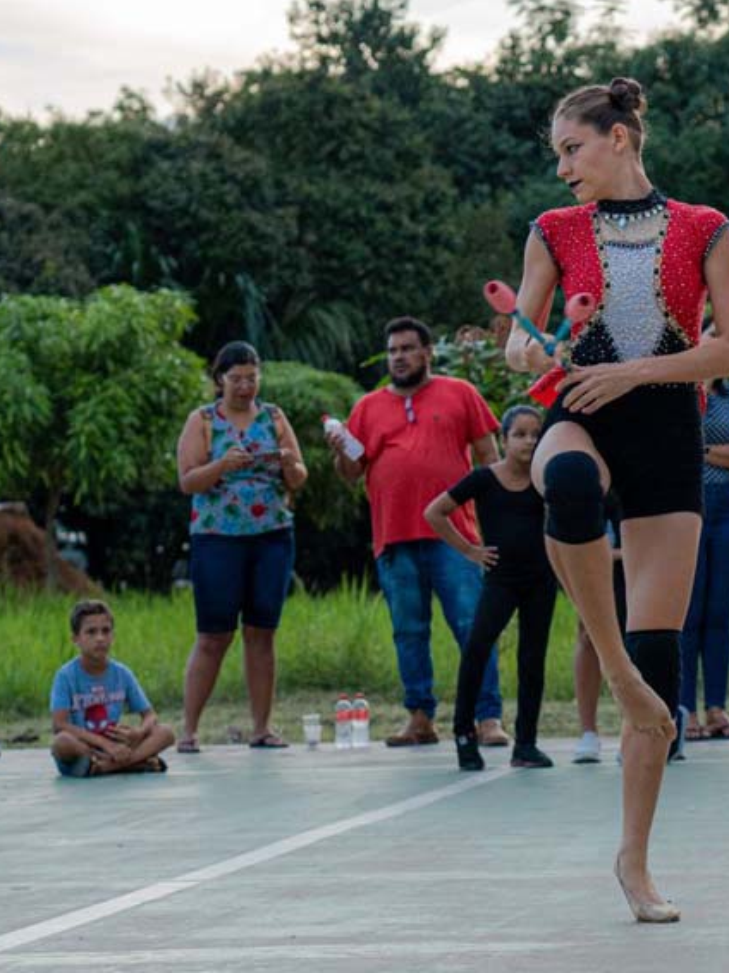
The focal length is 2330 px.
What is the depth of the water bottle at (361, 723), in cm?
1238.3
